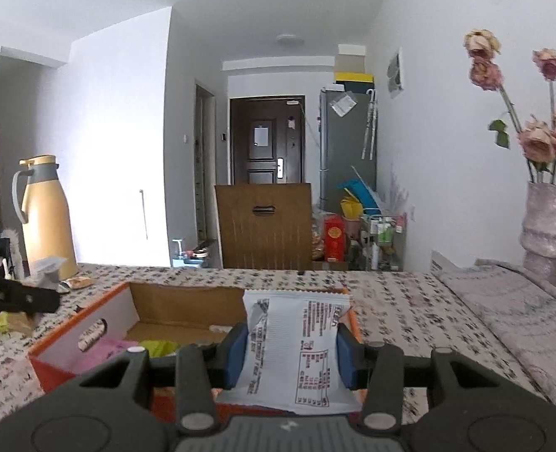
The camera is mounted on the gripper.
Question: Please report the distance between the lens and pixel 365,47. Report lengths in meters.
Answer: 3.25

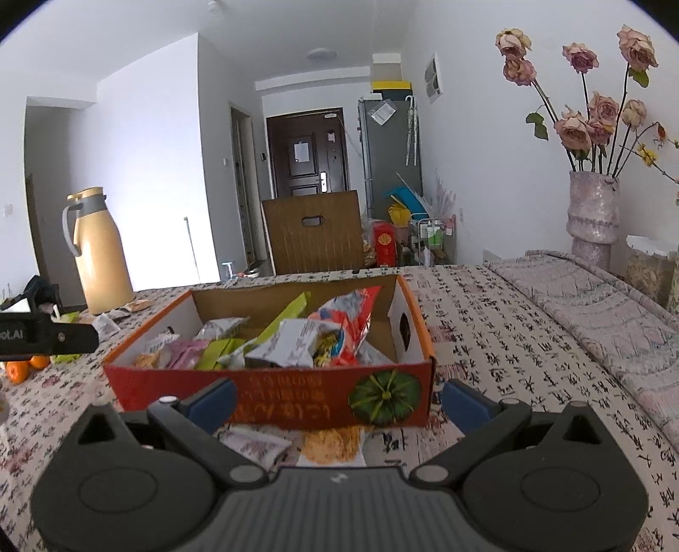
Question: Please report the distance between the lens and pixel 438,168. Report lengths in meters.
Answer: 2.21

